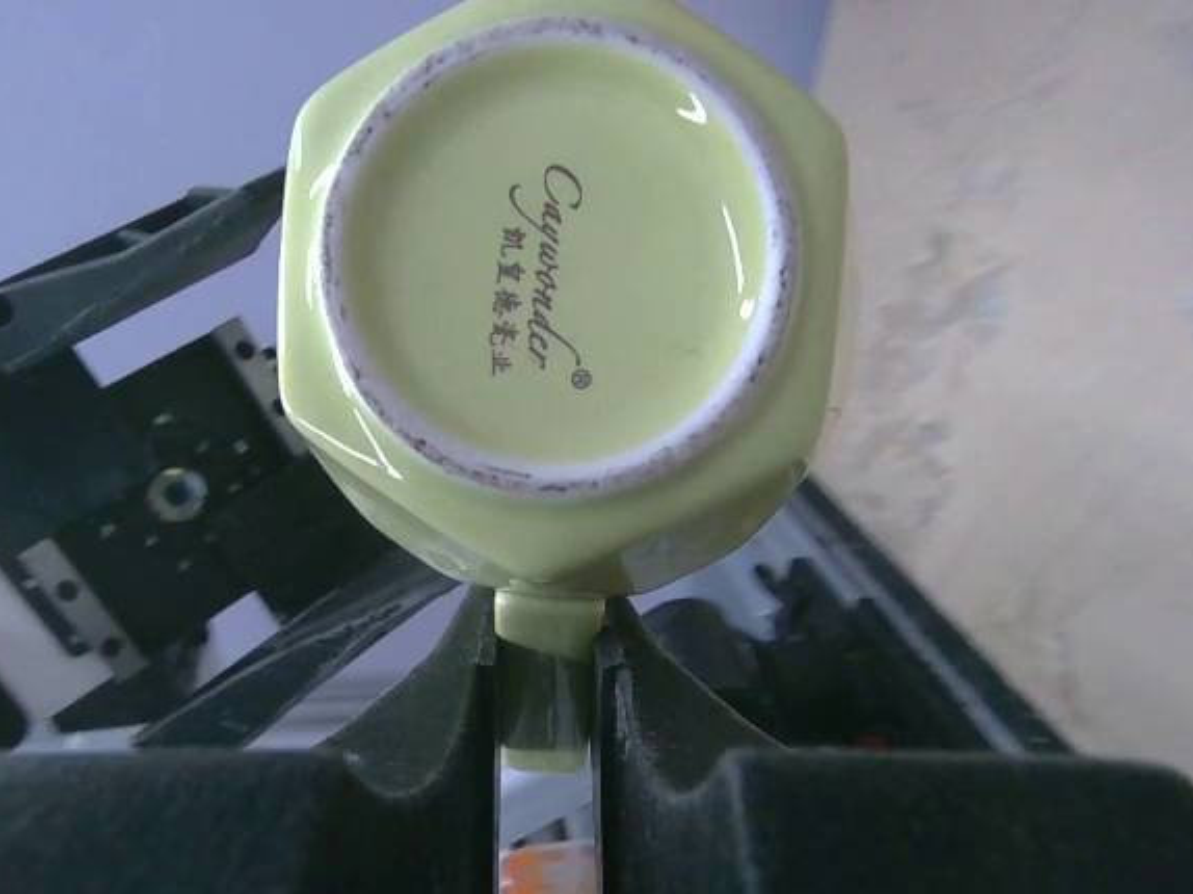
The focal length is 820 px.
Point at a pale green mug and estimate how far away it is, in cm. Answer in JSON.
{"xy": [564, 265], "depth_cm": 8.8}
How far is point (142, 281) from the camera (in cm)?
18.7
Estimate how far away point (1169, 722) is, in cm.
30.4
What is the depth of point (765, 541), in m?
0.62
